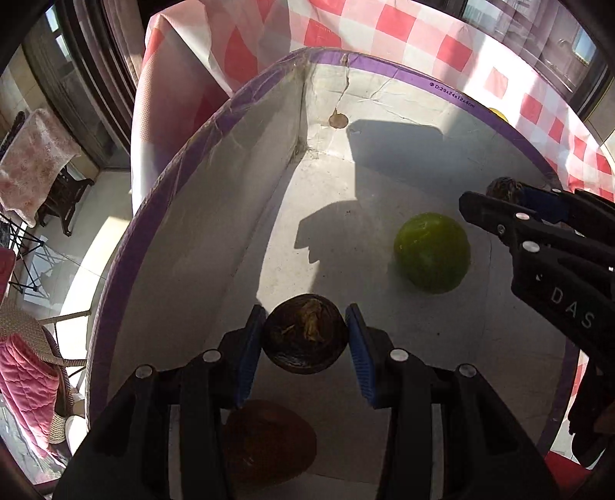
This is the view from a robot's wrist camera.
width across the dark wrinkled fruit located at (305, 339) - 4 cm
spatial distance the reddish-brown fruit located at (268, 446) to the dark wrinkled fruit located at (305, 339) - 8 cm
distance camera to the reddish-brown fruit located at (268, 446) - 10 cm
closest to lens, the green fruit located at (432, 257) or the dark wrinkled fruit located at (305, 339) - the dark wrinkled fruit
